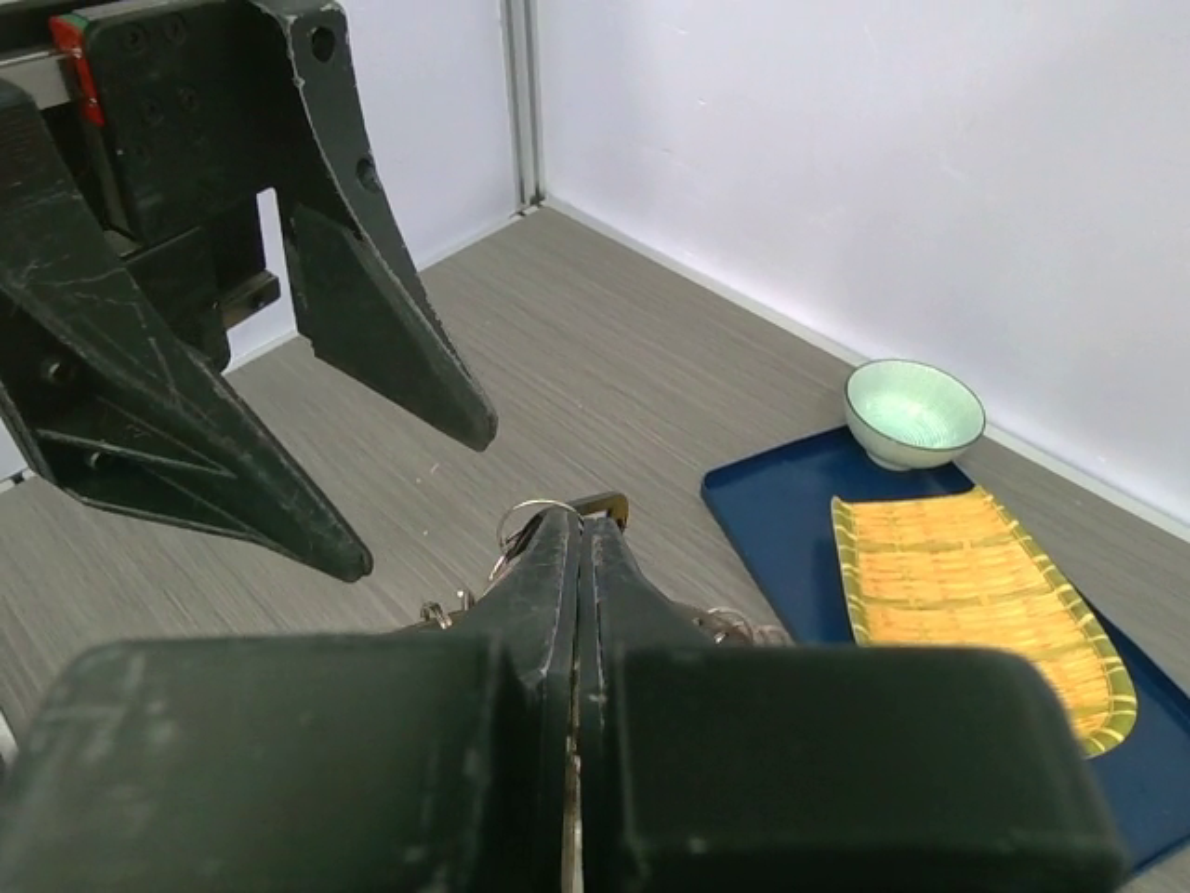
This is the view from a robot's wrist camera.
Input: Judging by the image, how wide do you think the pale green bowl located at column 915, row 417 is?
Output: 11.2 centimeters
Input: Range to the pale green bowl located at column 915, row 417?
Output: 62.4 centimeters
